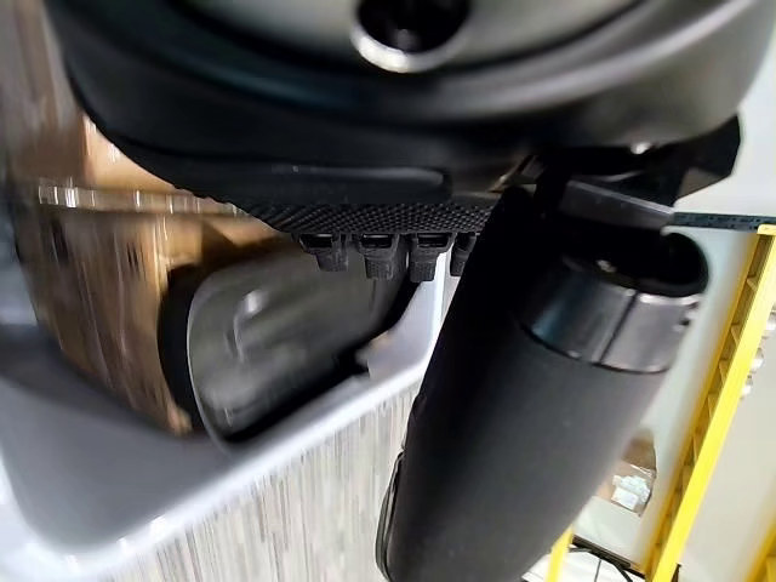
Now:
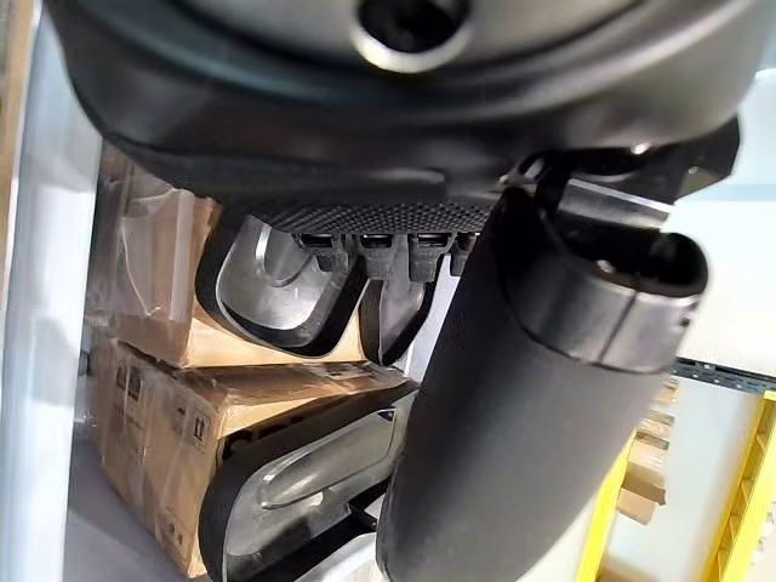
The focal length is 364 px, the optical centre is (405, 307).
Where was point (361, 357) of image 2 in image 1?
hidden
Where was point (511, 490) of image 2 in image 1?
moved
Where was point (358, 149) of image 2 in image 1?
on the gripper
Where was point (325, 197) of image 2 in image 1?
on the gripper
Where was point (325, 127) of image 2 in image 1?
on the gripper
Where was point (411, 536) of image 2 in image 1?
on the gripper
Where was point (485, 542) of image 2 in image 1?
moved
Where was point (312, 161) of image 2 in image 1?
on the gripper
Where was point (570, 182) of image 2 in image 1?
on the gripper
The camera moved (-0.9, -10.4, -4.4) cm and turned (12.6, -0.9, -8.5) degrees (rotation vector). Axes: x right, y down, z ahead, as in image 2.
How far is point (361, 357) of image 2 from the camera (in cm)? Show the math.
Same point in image 1: hidden, so can't triangulate
Depth by eye ≈ 40.1 cm
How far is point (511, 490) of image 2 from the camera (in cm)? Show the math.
Same point in image 1: it moved, so can't triangulate
Depth by eye ≈ 6.3 cm
